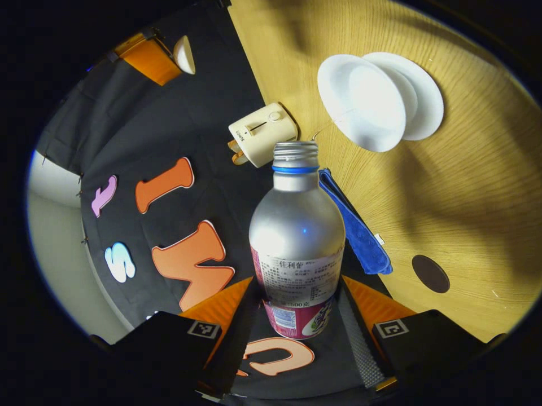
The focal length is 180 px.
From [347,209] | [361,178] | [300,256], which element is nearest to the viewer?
[300,256]

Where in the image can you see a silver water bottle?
[296,225]

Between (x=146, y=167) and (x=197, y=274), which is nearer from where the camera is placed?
(x=197, y=274)

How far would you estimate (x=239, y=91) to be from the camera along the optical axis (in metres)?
0.526

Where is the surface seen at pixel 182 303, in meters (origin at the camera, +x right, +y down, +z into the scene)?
(-0.311, 0.373, 0.463)

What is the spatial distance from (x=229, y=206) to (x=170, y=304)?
46.8 cm

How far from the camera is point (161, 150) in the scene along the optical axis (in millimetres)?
555

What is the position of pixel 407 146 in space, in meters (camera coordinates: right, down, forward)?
(0.133, -0.067, 0.134)

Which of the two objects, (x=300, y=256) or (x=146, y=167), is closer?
(x=300, y=256)

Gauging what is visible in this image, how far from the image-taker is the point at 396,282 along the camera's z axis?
13.00 inches

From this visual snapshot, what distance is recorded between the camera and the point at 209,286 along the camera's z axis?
47.0 cm

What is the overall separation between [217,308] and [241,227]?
437 mm

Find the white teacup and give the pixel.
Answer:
[367, 104]

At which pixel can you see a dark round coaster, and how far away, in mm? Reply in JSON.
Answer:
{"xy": [431, 273], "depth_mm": 179}

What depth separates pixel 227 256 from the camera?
497 millimetres

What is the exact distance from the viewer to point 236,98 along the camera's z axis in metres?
0.532

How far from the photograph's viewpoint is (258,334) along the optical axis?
1.333 feet

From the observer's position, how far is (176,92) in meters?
0.505

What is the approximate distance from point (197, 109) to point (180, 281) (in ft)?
2.171

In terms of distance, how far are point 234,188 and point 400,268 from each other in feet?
1.733
